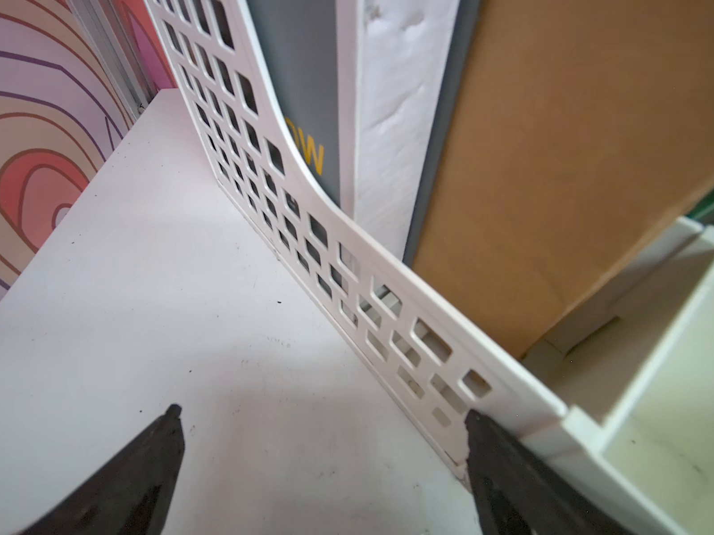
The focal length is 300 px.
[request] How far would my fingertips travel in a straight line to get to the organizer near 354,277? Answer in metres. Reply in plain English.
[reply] The straight-line distance between the gripper tips and the organizer near 354,277 is 0.053 metres.
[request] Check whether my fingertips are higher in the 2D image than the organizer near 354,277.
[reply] No.
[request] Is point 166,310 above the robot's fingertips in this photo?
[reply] Yes.
